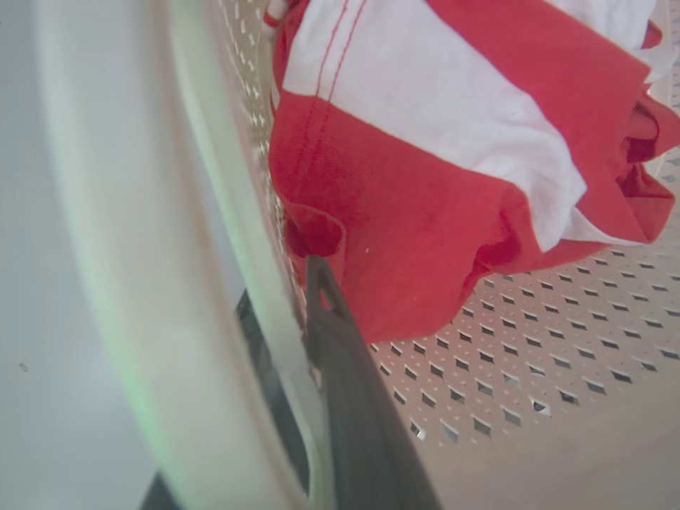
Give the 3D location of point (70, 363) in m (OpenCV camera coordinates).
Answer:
(-0.364, 0.148, 0.431)

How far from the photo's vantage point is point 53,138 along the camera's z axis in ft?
1.106

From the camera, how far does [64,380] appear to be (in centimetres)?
43.7

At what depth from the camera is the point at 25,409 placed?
43.7 centimetres

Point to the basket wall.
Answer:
(557, 354)

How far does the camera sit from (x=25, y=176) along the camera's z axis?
34.4 cm

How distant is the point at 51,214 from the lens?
36.2cm

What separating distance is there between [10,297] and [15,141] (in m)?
0.196

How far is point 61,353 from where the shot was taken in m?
0.423

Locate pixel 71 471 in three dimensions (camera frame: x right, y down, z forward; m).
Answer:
(-0.402, 0.328, 0.473)

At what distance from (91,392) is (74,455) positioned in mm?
117

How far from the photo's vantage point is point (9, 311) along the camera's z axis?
388 mm

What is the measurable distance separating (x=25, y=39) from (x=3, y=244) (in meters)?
0.231

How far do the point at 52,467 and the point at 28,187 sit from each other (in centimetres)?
42.6

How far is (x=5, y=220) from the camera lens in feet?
1.159
